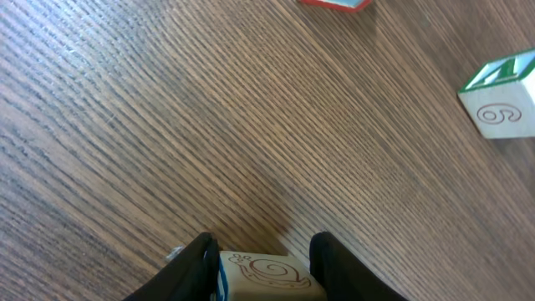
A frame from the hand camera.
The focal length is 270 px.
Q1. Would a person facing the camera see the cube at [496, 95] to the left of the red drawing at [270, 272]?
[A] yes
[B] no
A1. [A] yes

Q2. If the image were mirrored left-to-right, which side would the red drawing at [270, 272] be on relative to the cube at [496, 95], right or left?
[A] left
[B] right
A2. [B] right

